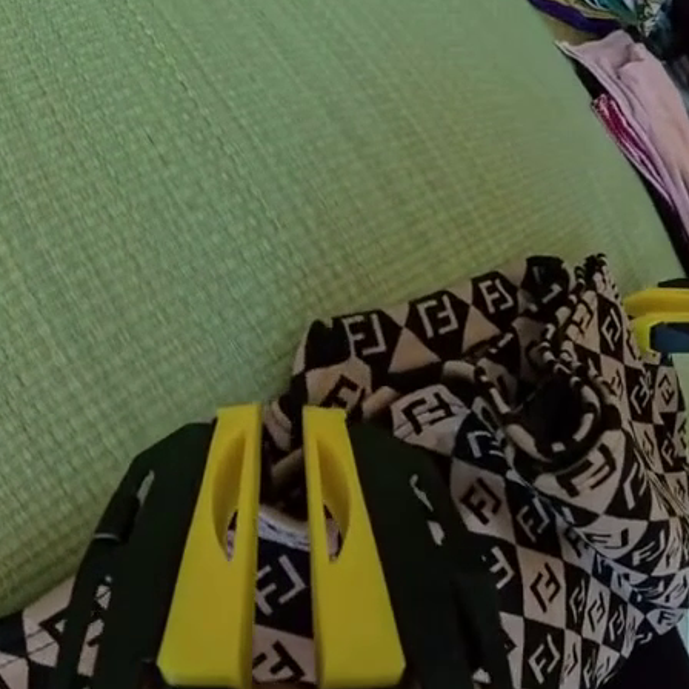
the surface at 83,216 distance from the surface at 337,99 (cm) = 15
the surface at 220,106 depth from viewpoint (cm) = 19
estimated depth of the surface at 337,99 (cm) = 23
camera range to the surface at 83,216 (cm) = 15
lens-to-surface at 552,79 distance (cm) = 42
